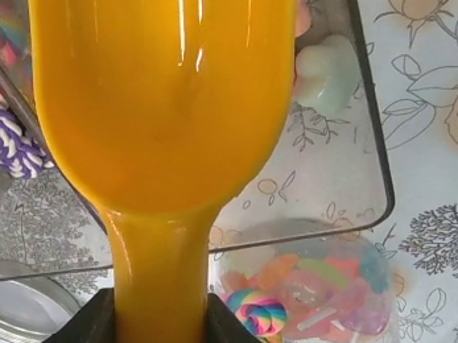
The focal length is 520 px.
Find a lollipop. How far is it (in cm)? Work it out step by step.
Location: (261, 313)
Opposite edges: (239, 291), (279, 331)
Size in the image = √((279 - 239)² + (331 - 291)²) = 57 px
True size ≈ 2.5 cm
Distance = focal length · true size / size in the image = 520 · 2.5 / 57 = 22.8 cm
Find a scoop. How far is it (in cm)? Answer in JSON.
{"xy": [163, 13], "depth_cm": 10.8}
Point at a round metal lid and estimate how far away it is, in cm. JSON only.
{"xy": [21, 310], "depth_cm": 34.8}
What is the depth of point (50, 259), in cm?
29.3
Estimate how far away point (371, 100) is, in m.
0.177
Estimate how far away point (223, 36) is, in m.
0.110
